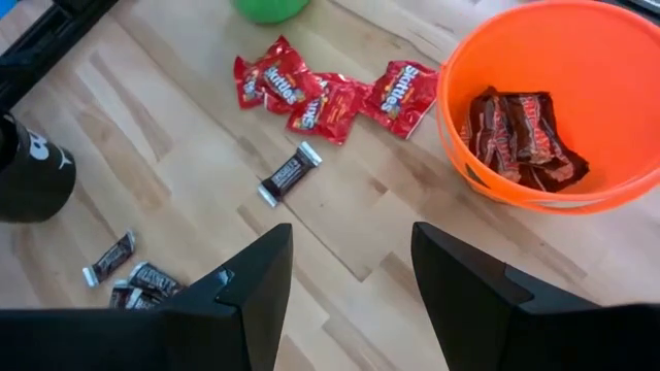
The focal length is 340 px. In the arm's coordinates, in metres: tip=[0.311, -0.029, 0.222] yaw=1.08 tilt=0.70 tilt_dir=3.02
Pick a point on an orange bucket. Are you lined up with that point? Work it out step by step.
Orange bucket: pixel (608, 62)
Spot straight below the gripper: (410, 267)
Offset right in the image ≈ 0.157 m
Offset up in the image ≈ 0.141 m
Image right, in the arm's axes = (cos(yaw), sin(yaw)) = (cos(1.08), sin(1.08)) = (0.471, 0.882)
Image up, in the arm's axes = (-sin(yaw), cos(yaw)) = (-0.882, 0.471)
Move = offset right * image right + offset up * image up = 0.157 * (0.471, 0.882) + 0.141 * (-0.882, 0.471) = (-0.050, 0.205) m
Goal = tip + move = (0.311, -0.029) + (-0.050, 0.205) = (0.261, 0.176) m
Length of the move = sqrt((-0.050)^2 + 0.205^2) = 0.211 m
Lined up (within 0.02 m)? 0.211 >= 0.02, so no
